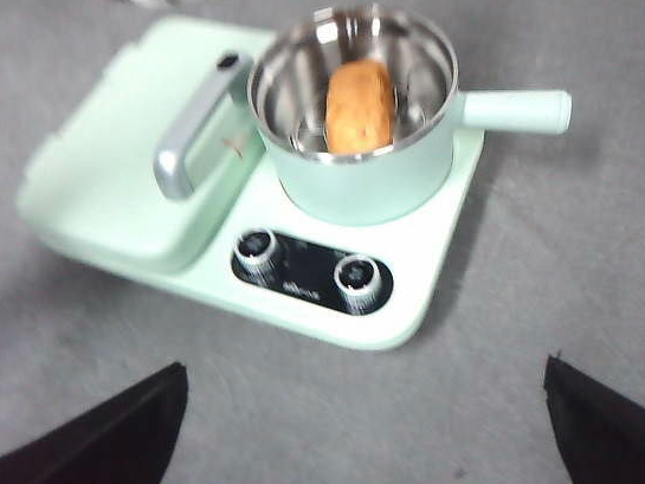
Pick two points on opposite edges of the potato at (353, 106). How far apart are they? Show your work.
Physical size ≈ 5.1 cm
Opposite edges: (326, 106), (394, 106)
Size in the image = 394 - 326 = 68 px
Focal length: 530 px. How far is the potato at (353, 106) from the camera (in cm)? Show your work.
Distance from the camera = focal length * physical size / size in the image = 530 * 5.1 / 68 = 39.8 cm
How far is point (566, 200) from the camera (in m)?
0.483
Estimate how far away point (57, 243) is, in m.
0.447
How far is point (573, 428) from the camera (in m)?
0.107
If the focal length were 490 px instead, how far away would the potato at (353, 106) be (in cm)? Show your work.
Distance from the camera = focal length * physical size / size in the image = 490 * 5.1 / 68 = 36.8 cm
